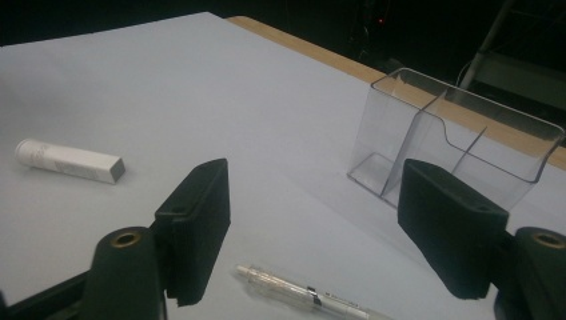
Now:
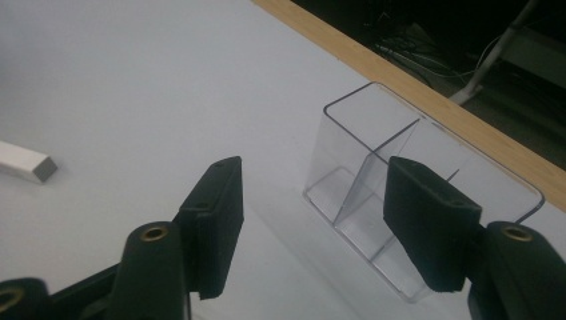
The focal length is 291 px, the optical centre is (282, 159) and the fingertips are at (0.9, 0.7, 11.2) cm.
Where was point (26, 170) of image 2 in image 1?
[104, 169]
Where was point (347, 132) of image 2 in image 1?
[396, 98]
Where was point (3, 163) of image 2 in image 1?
[82, 165]
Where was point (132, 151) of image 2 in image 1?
[188, 153]
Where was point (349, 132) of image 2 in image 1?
[397, 98]
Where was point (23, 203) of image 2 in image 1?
[101, 200]
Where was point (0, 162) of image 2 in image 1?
[80, 164]
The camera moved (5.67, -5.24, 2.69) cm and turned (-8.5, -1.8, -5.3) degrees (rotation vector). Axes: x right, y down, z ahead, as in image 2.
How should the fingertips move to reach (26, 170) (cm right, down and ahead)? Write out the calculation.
In image 1: (104, 169)
Lens distortion: small
Corrected for the turn = (104, 169) rotated by (8.5, 1.8, 5.3) degrees = (116, 110)
Shift in x = 116 - 26 = 90 px
Pixels from centre = 116 - 282 = -166 px
Depth = (focal length * move right - pixels from centre * move ahead) / shift = (291 * 5.67 - (-166) * 2.69) / 90 = (1649.97 - (-446.54)) / 90 = 2096.51 / 90 = 23.3 cm
Right of the camera ~ -20.8 cm
Down from the camera ~ 0.8 cm
Offset = (right, down, depth) - fingertips = (-20.8, 0.8, 23.3) - (0.9, 0.7, 11.2) = (-21.7, 0.1, 12.1) cm
Between the fingers? no
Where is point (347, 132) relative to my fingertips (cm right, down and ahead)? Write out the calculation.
In image 1: (396, 98)
Lens distortion: small
Corrected for the turn = (396, 98) rotated by (8.5, 1.8, 5.3) degrees = (419, 62)
Shift in x = 419 - 347 = 72 px
Pixels from centre = 419 - 282 = 137 px
Depth = (focal length * move right - pixels from centre * move ahead) / shift = (291 * 5.67 - 137 * 2.69) / 72 = (1649.97 - 368.53) / 72 = 1281.44 / 72 = 17.8 cm
Right of the camera = (x - centre x) * depth / focal length = (347 - 282) * 17.8 / 291 = 4.0 cm
Down from the camera = (y - centre y) * depth / focal length = (132 - 159) * 17.8 / 291 = -1.7 cm
Offset = (right, down, depth) - fingertips = (4.0, -1.7, 17.8) - (0.9, 0.7, 11.2) = (3.1, -2.4, 6.6) cm
Between the fingers? no
